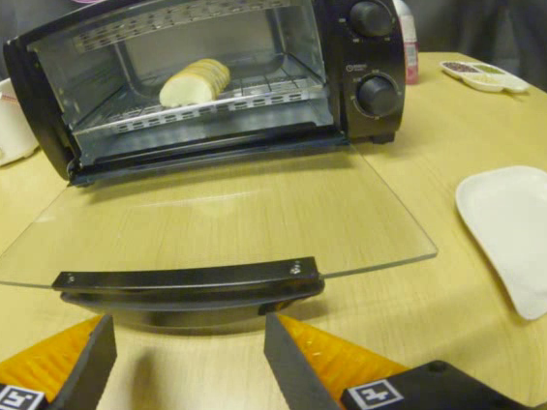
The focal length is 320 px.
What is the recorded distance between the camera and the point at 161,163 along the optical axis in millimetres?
278

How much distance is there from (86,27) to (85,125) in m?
0.114

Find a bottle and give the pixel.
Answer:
(409,44)

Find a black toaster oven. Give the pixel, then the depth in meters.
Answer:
(362, 53), 0.226 meters

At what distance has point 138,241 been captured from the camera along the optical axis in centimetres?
23.8

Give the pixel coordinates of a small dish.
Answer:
(484, 75)

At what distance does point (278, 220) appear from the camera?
0.243 m

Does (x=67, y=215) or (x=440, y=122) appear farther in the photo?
(x=440, y=122)

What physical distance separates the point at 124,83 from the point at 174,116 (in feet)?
0.603

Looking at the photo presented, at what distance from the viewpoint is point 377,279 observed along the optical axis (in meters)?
0.186

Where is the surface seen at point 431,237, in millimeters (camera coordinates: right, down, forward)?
(115, 26, 207)

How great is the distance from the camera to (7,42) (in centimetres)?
16.2

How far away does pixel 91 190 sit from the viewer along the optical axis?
1.044ft

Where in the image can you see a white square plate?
(529,234)

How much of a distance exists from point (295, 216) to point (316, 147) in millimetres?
82

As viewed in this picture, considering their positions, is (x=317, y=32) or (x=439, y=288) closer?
(x=439, y=288)

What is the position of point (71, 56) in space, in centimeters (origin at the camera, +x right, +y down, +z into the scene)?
(-19.2, -17.4, 23.6)

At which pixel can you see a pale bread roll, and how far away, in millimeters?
(196, 83), 241 millimeters

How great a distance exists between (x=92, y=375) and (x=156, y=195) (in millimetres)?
226

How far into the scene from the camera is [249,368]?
0.146m

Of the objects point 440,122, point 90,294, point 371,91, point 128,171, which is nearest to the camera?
point 90,294

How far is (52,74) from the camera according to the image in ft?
0.684
